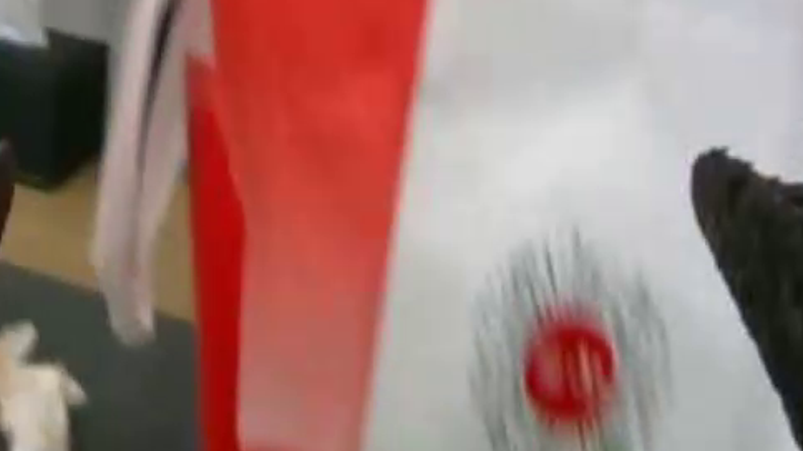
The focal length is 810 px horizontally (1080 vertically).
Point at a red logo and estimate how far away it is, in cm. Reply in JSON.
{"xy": [571, 370], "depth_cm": 19.0}
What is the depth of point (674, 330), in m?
0.186
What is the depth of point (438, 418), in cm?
19.6
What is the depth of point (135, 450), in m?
0.486
